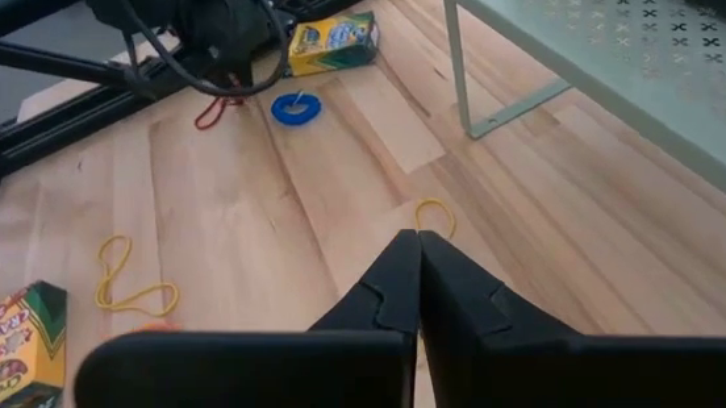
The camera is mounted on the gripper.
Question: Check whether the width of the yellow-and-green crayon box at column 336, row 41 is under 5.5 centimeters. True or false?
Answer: False

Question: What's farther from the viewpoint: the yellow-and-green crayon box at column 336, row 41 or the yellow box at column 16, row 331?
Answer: Looks like the yellow-and-green crayon box.

